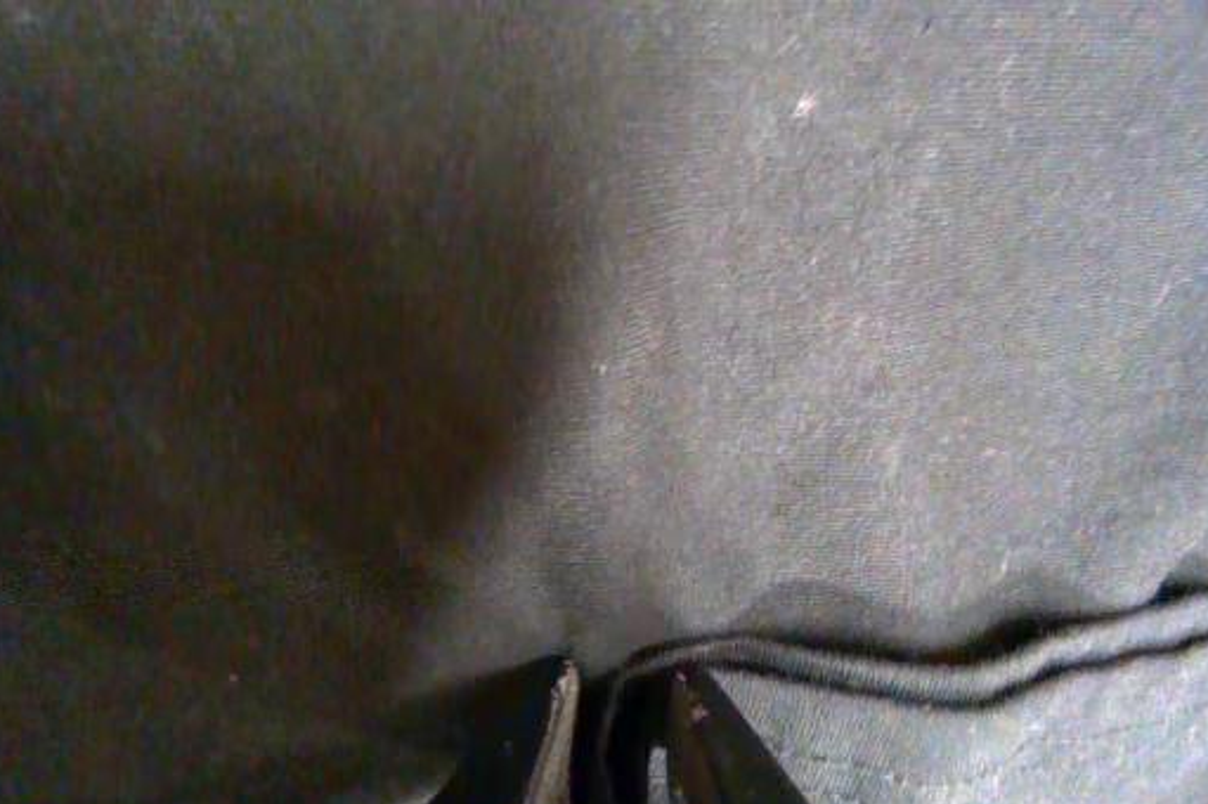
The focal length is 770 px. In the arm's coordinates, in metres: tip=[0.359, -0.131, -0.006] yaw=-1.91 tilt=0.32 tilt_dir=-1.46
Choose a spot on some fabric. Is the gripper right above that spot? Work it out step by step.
Fabric: at (466, 339)
Going straight down, the gripper lands at: (619, 693)
Offset right in the picture ≈ -0.016 m
Offset up in the picture ≈ 0.045 m
Picture right, in the arm's axes = (cos(yaw), sin(yaw)) = (cos(-1.91), sin(-1.91)) = (-0.333, -0.943)
Picture up, in the arm's axes = (-sin(yaw), cos(yaw)) = (0.943, -0.333)
Move = offset right × picture right + offset up × picture up = -0.016 × (-0.333, -0.943) + 0.045 × (0.943, -0.333) = (0.048, 0.000) m
Goal = tip + move = (0.359, -0.131) + (0.048, 0.000) = (0.407, -0.131) m
Distance to move = √(0.048² + 0.000²) = 0.048 m
Lined up (within 0.02 m)? 0.048 ≥ 0.02, so no
